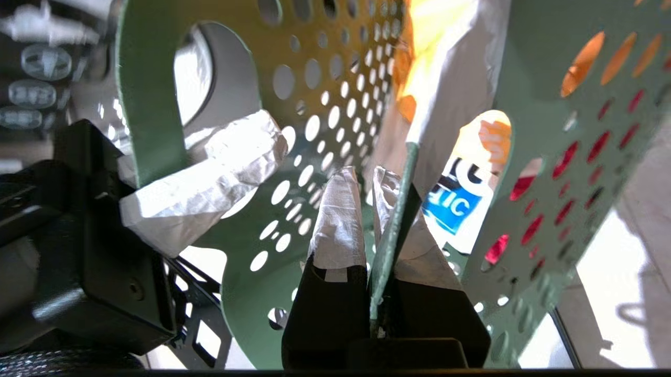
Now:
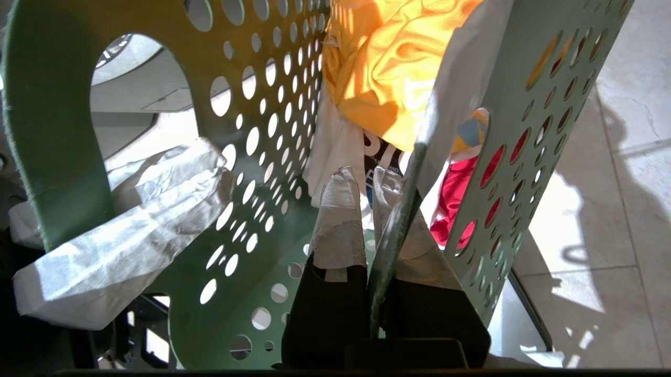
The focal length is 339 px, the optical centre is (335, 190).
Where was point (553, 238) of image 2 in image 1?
[609, 294]
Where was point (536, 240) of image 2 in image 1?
[589, 295]
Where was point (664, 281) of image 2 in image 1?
out of view
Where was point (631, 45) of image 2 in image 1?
out of view
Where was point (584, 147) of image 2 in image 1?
[656, 205]
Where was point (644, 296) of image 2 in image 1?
out of view
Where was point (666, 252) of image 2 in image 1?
out of view
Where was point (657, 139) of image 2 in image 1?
out of view
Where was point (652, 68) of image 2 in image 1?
out of view
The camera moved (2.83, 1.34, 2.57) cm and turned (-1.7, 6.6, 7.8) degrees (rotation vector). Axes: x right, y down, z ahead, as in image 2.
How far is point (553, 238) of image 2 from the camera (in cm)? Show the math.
In image 1: (609, 294)
Lens distortion: small
Corrected for the turn = (609, 294) rotated by (1.7, -6.6, -7.8) degrees = (558, 243)
Parallax in x = 558 - 553 = 5 px, too small to triangulate
Depth ≈ 61.8 cm
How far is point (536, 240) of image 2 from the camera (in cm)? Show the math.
In image 1: (589, 295)
Lens distortion: small
Corrected for the turn = (589, 295) rotated by (1.7, -6.6, -7.8) degrees = (541, 247)
Parallax in y = 247 - 240 = 7 px, too small to triangulate
Depth ≈ 63.1 cm
